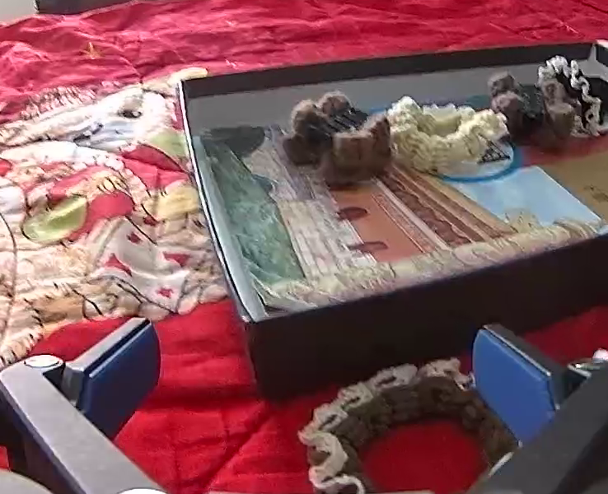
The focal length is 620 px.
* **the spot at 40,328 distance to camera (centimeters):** 24.5
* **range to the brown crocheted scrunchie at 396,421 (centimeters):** 20.6
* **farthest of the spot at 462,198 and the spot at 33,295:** spot at 462,198
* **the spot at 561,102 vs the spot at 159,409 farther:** spot at 561,102
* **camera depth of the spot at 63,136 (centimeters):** 39.0
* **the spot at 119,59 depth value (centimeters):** 49.3
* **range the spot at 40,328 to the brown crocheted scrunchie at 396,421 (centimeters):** 15.1
